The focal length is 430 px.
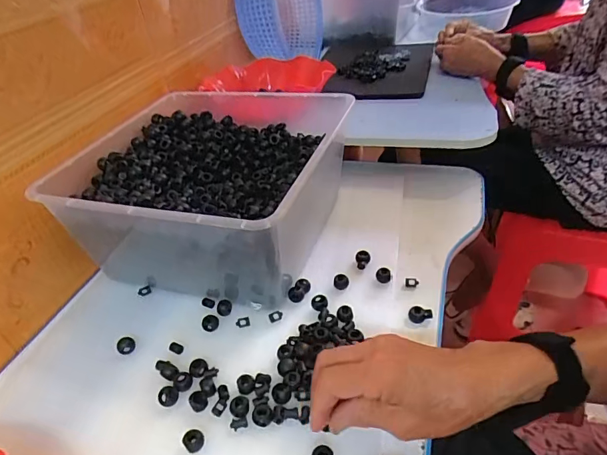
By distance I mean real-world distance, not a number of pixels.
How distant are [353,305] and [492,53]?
60.2 centimetres

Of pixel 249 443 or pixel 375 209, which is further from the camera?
pixel 375 209

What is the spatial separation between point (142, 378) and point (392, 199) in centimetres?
40.7

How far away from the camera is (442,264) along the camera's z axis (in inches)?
19.81

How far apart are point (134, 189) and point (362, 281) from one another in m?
0.29

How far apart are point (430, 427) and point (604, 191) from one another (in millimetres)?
613

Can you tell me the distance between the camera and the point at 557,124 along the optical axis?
70.5 cm

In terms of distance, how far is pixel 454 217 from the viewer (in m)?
0.59

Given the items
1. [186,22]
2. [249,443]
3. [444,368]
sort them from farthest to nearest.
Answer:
1. [186,22]
2. [249,443]
3. [444,368]

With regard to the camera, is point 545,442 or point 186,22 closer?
point 545,442

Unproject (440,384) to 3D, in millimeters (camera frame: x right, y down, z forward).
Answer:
(93, 106, 291)

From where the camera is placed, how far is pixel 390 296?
1.569 ft

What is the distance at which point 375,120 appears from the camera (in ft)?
2.42

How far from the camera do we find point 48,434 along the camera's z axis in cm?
38.7

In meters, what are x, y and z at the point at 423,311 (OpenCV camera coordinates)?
(0.126, 0.088, 0.452)

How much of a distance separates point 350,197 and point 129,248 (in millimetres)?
319

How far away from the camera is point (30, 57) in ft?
1.55

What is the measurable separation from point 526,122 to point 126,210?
67.6 centimetres

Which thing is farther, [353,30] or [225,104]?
[353,30]

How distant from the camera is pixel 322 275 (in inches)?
20.69

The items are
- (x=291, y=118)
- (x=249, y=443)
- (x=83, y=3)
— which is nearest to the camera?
(x=249, y=443)

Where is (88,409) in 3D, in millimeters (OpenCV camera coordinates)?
(-202, 171, 405)

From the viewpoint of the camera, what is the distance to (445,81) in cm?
82.0
